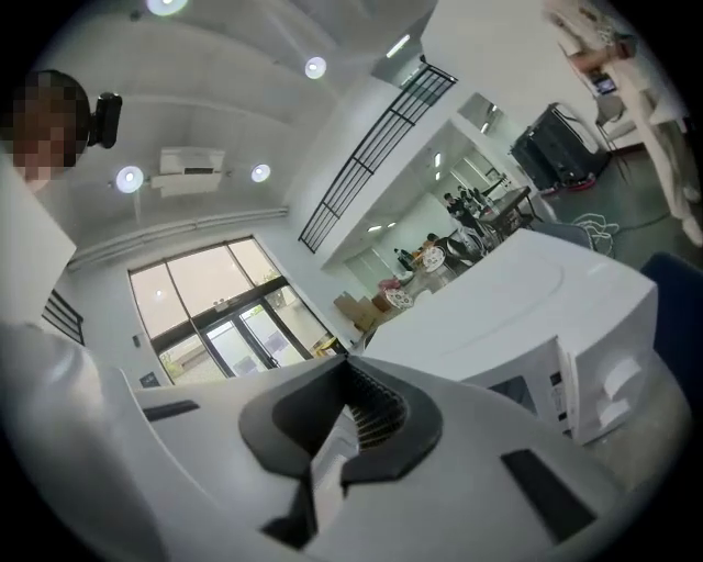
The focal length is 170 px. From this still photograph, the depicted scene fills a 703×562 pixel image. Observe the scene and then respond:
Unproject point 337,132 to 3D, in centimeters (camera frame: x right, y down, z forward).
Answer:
(-33.4, -379.1, 350.2)

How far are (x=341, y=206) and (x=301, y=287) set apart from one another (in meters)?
2.46

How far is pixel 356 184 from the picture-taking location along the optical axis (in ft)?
12.89

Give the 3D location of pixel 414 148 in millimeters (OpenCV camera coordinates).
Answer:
(1390, -2804, 2942)

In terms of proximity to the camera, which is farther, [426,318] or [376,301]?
[376,301]

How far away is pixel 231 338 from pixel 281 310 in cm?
137.9

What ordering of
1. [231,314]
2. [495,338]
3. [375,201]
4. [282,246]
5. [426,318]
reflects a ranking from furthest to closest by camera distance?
[282,246]
[375,201]
[231,314]
[426,318]
[495,338]

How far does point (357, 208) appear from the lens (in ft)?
13.53

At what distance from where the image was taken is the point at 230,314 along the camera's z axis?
124.28 inches

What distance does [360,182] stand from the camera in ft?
12.65

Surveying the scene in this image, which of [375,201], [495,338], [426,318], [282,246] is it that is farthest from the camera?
[282,246]

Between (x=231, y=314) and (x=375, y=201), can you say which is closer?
(x=231, y=314)

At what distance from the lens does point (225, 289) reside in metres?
3.39

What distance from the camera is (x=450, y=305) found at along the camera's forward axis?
276 millimetres

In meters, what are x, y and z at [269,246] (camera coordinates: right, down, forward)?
(-2.369, -0.916, 4.542)

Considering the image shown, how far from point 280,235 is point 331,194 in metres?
2.06

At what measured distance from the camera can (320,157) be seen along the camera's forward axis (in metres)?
4.01

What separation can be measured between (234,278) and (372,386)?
4.62 m

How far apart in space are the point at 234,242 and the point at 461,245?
5.27 meters

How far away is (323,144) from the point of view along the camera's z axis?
3.80m

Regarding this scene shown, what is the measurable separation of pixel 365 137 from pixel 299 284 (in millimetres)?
4101

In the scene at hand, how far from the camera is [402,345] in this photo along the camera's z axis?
11.63 inches
